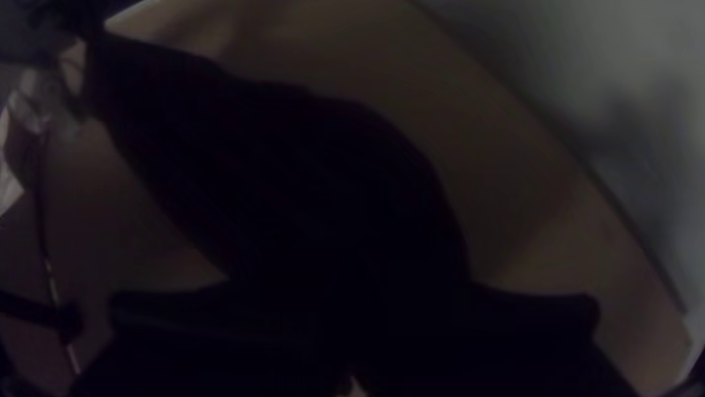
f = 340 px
Prompt: Estimate the distance from the camera to point (560,211).
[A] 0.771 meters
[B] 0.426 meters
Response: B

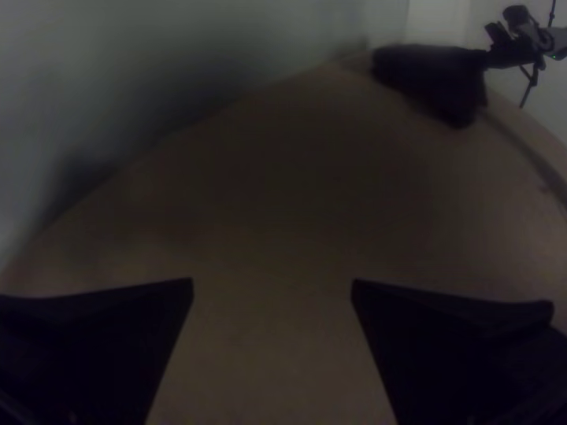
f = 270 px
Prompt: Estimate the distance from the camera to point (202,105).
[A] 0.261 meters
[B] 0.521 meters
[C] 1.042 meters
[D] 2.081 meters
Response: B

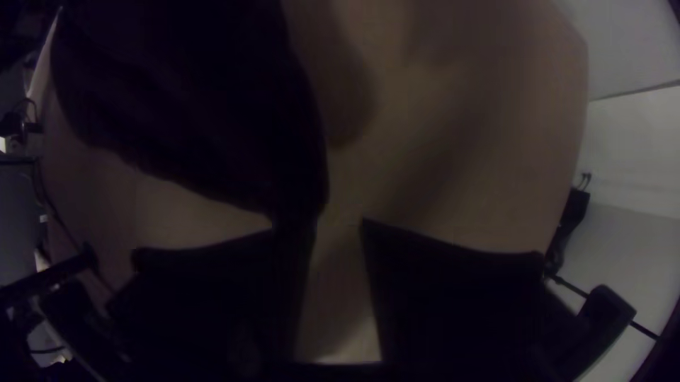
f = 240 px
Prompt: Estimate the distance from the camera to point (355,180).
[A] 0.388 meters
[B] 0.126 meters
[C] 0.221 meters
Response: C

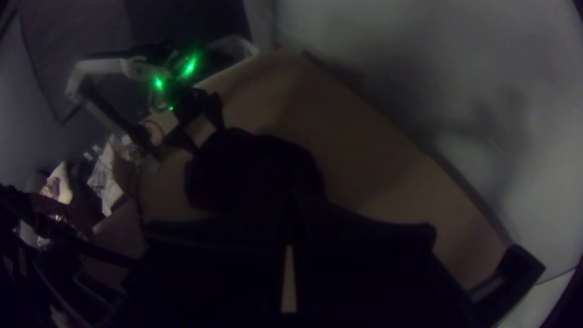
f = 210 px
Prompt: Estimate the distance from the camera to point (420,81).
[A] 1.025 meters
[B] 0.259 meters
[C] 0.515 meters
Response: C

